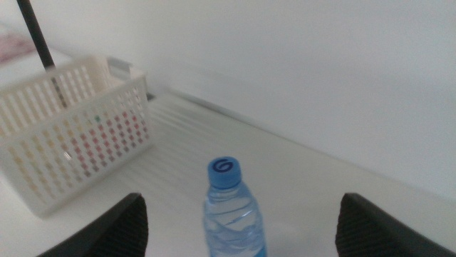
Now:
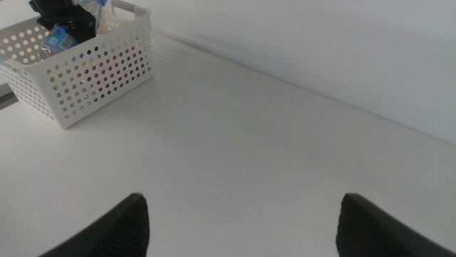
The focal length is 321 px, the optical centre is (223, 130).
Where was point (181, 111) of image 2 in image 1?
[180, 190]
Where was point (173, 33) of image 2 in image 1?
[182, 91]
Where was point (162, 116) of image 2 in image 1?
[157, 196]
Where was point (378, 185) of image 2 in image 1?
out of view
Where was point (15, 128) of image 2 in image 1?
out of view
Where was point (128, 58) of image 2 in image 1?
[120, 126]
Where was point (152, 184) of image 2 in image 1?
out of view
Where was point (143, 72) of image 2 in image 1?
[140, 140]
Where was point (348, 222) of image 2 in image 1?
on the gripper
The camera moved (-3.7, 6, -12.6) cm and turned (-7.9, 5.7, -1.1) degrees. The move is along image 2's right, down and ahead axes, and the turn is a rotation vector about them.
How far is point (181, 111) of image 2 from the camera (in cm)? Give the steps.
In image 1: (180, 190)
Lens distortion: small
Without the rotation = (180, 190) rotated by (7.9, -5.7, 1.1) degrees = (147, 145)
Parallax in x = 147 - 181 = -34 px
Pixels from centre = 147 - 223 = -76 px
Depth = (focal length · move right - pixels from centre · move ahead) / parallax = (321 · (-3.7) - (-76) · (-12.6)) / (-34) = (-1187.7 - 957.6) / (-34) = -2145.3 / (-34) = 63.1 cm
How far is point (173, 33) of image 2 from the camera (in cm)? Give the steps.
In image 1: (182, 91)
Lens distortion: small
Without the rotation = (182, 91) rotated by (7.9, -5.7, 1.1) degrees = (149, 43)
Parallax in x = 149 - 173 = -24 px
Pixels from centre = 149 - 223 = -74 px
Depth = (focal length · move right - pixels from centre · move ahead) / parallax = (321 · (-3.7) - (-74) · (-12.6)) / (-24) = (-1187.7 - 932.4) / (-24) = -2120.1 / (-24) = 88.3 cm
